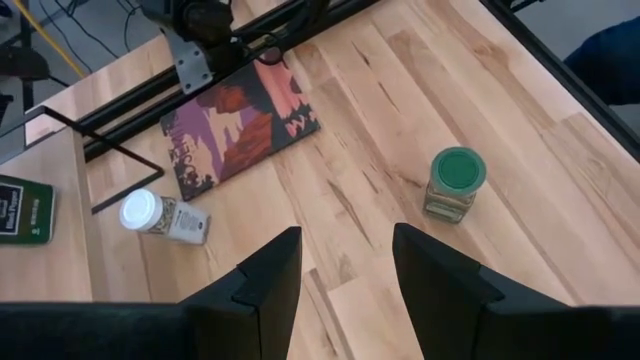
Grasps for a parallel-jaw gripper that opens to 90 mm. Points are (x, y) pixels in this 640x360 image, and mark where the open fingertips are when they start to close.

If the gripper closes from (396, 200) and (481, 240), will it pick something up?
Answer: No

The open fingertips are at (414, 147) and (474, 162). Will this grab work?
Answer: No

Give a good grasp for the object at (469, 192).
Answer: [[419, 169], [489, 195]]

